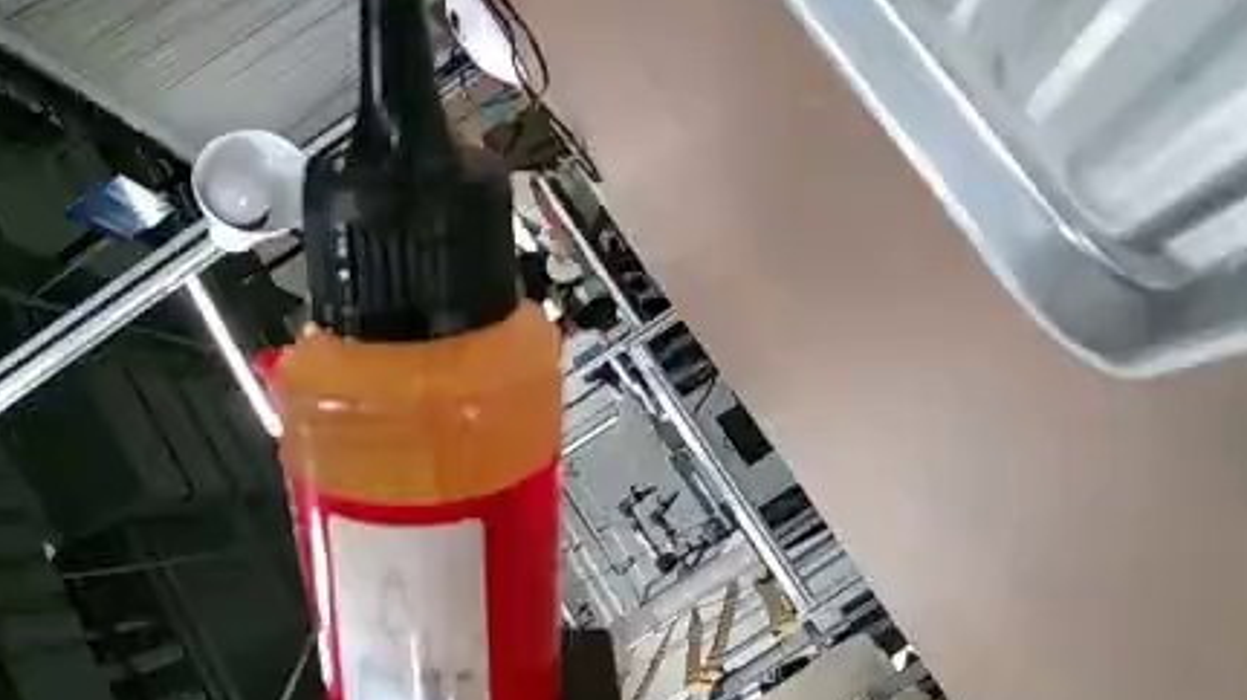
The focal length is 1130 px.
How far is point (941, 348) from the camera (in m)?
0.342
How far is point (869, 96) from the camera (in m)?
0.218
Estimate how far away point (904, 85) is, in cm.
21.3
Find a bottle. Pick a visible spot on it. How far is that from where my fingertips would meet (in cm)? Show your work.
Where the fingertips would meet: at (469, 672), depth ≈ 15.6 cm
Bottle: at (420, 383), depth ≈ 10.6 cm
Ahead = object depth − fingertip depth = 10.6 − 15.6 = -5.0 cm
Right of the fingertips ≈ -0.2 cm
Down from the fingertips ≈ -4.5 cm
Total distance = √(ahead² + right² + down²) = √((-5.0)² + (-0.2)² + (-4.5)²) = 6.7 cm
